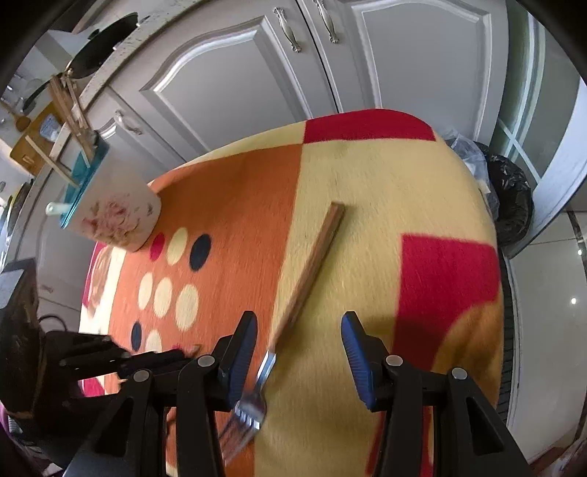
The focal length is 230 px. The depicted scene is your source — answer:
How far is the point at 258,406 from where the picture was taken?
0.13m

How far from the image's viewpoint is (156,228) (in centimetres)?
24.6

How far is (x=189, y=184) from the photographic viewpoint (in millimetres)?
251

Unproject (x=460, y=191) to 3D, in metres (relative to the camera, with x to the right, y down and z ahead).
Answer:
(0.126, -0.053, 0.134)

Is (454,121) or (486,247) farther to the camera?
(454,121)

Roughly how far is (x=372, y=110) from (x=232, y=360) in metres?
0.25

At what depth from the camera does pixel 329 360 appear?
13.0 centimetres

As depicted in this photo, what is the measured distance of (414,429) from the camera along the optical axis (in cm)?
4.4

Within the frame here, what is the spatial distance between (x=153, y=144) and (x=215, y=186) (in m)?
0.47

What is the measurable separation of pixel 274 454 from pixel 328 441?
0.04 metres

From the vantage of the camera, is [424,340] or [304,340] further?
[304,340]

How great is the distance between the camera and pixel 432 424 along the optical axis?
0.289 feet

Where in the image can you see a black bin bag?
(510,198)

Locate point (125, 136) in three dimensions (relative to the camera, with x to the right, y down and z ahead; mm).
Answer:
(-474, -346, 425)

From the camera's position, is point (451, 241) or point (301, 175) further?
point (301, 175)

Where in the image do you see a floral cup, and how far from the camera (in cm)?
(117, 217), 19.5 cm

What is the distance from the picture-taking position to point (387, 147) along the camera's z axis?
0.556ft

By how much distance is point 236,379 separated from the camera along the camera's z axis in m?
0.08

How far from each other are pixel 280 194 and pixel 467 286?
16.1 centimetres

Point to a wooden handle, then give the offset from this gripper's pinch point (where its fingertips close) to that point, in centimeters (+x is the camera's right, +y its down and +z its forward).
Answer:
[312, 264], offset (1.1, -3.3, 2.7)
